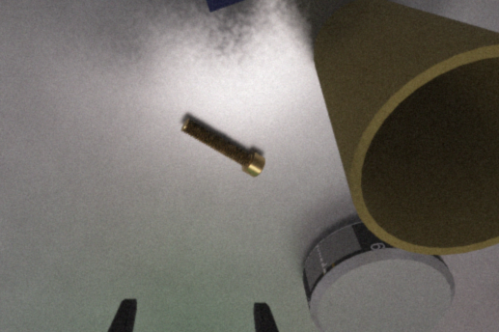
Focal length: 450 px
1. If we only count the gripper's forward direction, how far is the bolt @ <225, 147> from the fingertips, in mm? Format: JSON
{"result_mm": 116}
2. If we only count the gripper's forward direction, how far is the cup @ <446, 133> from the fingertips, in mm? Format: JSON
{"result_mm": 65}
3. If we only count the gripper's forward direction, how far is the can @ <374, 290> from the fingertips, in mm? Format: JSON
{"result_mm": 91}
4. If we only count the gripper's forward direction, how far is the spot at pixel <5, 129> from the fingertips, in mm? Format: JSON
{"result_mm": 126}
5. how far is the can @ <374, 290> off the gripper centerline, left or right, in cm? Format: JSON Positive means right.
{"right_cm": 9.9}
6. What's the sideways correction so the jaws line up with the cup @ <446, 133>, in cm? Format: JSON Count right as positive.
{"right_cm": 9.7}
